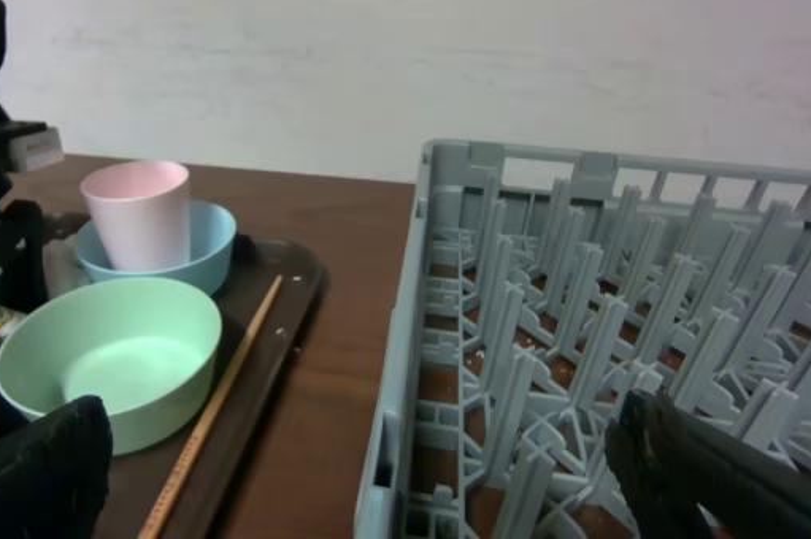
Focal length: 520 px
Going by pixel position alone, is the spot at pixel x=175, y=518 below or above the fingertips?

below

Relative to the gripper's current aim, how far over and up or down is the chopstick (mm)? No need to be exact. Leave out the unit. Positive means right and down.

-91, +143

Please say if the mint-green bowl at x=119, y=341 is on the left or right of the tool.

left

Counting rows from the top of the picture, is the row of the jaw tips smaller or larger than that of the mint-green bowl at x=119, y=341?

larger

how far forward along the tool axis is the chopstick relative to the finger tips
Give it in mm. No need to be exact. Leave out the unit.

113

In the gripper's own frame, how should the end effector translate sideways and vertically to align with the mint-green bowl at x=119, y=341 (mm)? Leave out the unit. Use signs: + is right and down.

-155, +124

